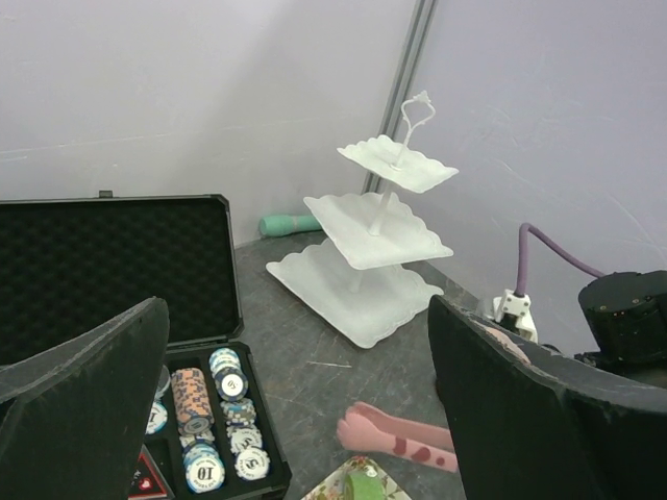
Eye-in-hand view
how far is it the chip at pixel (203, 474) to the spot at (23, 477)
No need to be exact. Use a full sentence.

The direct distance between the chip at pixel (203, 474) and the spot at (23, 477) works out to 45 centimetres.

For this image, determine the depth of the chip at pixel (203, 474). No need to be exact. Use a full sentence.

The scene depth at the chip at pixel (203, 474) is 46 centimetres.

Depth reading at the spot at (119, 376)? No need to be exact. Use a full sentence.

As far as I can tell, the spot at (119, 376) is 10 centimetres from the camera.

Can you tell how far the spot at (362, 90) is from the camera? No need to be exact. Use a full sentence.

The spot at (362, 90) lies at roughly 90 centimetres from the camera.

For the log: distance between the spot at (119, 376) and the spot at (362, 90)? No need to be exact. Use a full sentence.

The real-world distance between the spot at (119, 376) and the spot at (362, 90) is approximately 88 centimetres.

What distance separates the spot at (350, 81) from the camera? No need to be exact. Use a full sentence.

The spot at (350, 81) sits 87 centimetres from the camera.

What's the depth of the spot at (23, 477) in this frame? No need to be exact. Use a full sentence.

In camera coordinates, the spot at (23, 477) has a depth of 7 centimetres.

